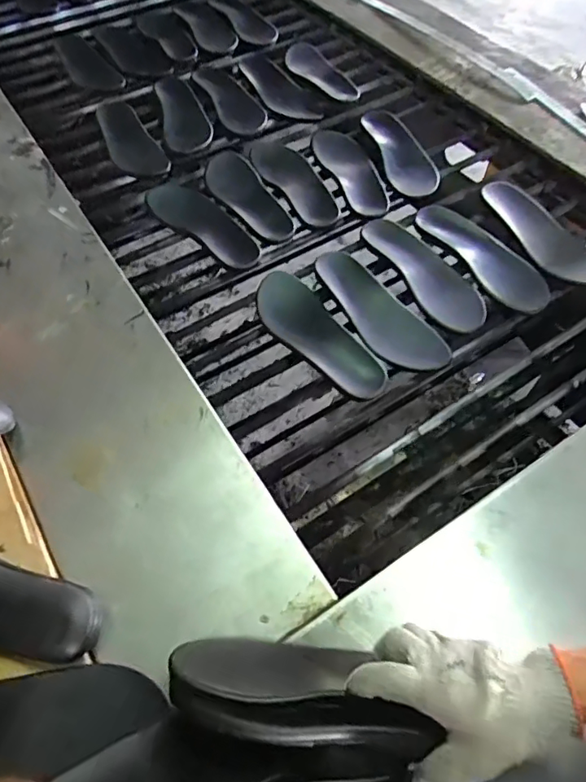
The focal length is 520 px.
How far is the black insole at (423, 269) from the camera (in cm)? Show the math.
Edges: (365, 224), (480, 328)
True size ≈ 24.2 cm
Size in pixels = √((480 − 365)² + (328 − 224)²) = 155 px
Distance from the camera = focal length × true size / size in pixels = 520 × 24.2 / 155 = 81.2 cm
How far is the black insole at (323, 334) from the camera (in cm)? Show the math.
Edges: (261, 281), (377, 396)
True size ≈ 23.3 cm
Size in pixels = √((377 − 261)² + (396 − 281)²) = 163 px
Distance from the camera = focal length × true size / size in pixels = 520 × 23.3 / 163 = 74.3 cm
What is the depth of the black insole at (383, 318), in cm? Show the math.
Edges: (315, 261), (437, 369)
True size ≈ 24.3 cm
Size in pixels = √((437 − 315)² + (369 − 261)²) = 163 px
Distance from the camera = focal length × true size / size in pixels = 520 × 24.3 / 163 = 77.5 cm
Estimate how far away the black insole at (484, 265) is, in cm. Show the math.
Edges: (421, 208), (544, 307)
True size ≈ 25.2 cm
Size in pixels = √((544 − 421)² + (307 − 208)²) = 158 px
Distance from the camera = focal length × true size / size in pixels = 520 × 25.2 / 158 = 82.9 cm
